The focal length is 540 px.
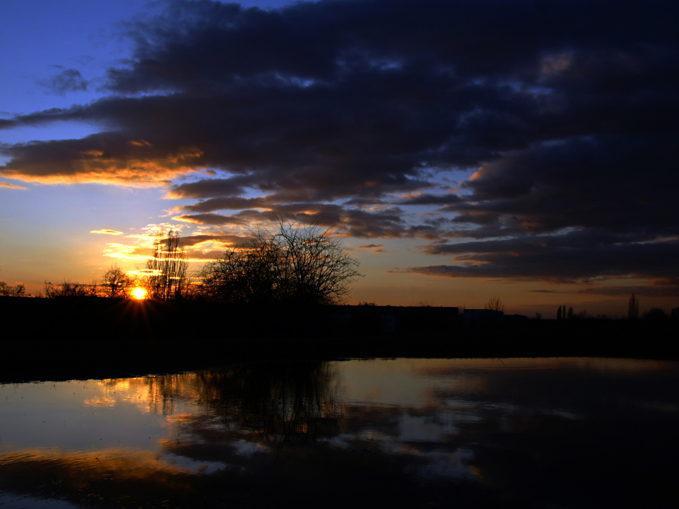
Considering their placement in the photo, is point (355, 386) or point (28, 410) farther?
point (355, 386)

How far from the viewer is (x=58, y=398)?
32.0 ft

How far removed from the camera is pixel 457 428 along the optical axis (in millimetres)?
7574

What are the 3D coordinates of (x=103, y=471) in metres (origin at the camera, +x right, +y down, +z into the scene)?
(-2.45, 2.25, 5.55)

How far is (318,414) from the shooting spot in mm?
8492

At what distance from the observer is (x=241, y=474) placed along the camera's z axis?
5.45 meters

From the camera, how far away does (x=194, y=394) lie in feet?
34.3

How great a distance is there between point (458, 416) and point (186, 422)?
4.14 meters

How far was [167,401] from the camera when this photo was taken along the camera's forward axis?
955cm

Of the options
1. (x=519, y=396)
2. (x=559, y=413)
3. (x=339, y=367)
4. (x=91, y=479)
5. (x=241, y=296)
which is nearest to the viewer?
(x=91, y=479)

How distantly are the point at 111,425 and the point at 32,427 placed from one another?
3.49ft

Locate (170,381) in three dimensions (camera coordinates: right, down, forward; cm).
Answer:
(-389, 293, 1232)

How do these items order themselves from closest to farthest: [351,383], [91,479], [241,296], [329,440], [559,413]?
[91,479] → [329,440] → [559,413] → [351,383] → [241,296]

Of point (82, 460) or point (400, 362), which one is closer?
point (82, 460)

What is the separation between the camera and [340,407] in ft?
30.0

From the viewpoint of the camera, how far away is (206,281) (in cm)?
3345

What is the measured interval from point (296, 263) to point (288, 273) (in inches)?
32.4

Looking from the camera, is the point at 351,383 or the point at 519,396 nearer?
the point at 519,396

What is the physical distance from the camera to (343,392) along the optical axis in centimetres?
1087

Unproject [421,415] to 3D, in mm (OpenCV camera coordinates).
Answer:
(1298, 2556, 8481)

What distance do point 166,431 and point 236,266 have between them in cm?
2567

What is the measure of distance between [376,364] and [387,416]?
8704 mm

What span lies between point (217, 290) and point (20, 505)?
2869cm
